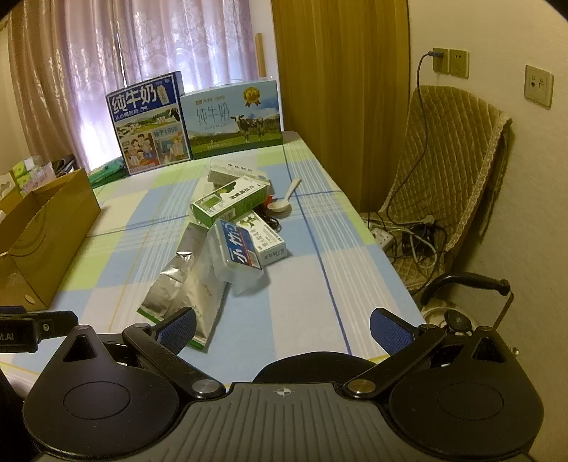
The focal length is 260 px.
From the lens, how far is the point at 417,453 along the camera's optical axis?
34 mm

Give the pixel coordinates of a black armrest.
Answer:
(472, 280)

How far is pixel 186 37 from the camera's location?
1167 millimetres

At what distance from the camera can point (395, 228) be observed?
2.903 ft

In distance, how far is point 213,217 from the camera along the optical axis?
0.389m

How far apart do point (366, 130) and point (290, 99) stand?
320mm

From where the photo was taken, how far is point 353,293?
1.048 ft

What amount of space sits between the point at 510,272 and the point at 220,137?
93.3 cm

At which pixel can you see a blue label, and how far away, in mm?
(235, 250), 321 mm

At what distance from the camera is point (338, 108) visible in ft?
2.778

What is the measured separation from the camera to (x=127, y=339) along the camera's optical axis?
73 mm

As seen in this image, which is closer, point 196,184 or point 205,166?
point 196,184

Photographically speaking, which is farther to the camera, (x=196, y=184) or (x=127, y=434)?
(x=196, y=184)

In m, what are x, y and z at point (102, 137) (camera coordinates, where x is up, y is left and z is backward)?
(0.739, 1.236, -1.398)

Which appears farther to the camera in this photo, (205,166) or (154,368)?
(205,166)

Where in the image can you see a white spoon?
(280, 207)

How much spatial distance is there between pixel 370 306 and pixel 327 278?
7.1 centimetres

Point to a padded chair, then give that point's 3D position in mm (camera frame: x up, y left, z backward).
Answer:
(447, 170), at (227, -498, -670)

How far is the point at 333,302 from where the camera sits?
1.029 feet

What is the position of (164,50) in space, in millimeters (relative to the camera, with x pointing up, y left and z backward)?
(1212, 734, -1194)

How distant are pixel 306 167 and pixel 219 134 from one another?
29.4cm

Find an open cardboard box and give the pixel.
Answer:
(38, 231)
